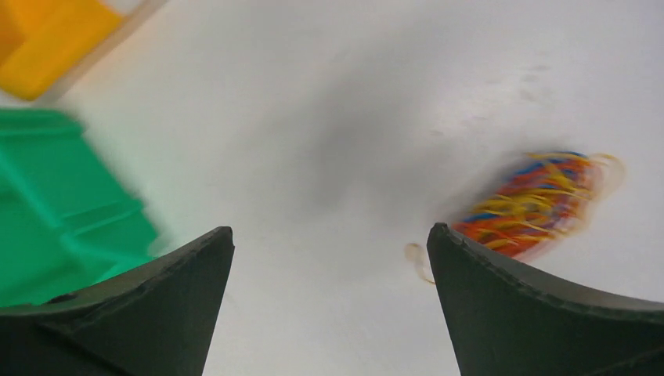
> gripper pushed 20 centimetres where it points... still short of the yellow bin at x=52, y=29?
No.
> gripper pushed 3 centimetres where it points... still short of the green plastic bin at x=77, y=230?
Yes.
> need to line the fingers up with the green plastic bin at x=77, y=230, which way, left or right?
Left.
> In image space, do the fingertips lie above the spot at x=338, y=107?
No.
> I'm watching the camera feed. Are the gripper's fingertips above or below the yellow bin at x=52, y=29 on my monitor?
Below.
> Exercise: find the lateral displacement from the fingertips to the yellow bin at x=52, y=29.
Left 8.1 inches.
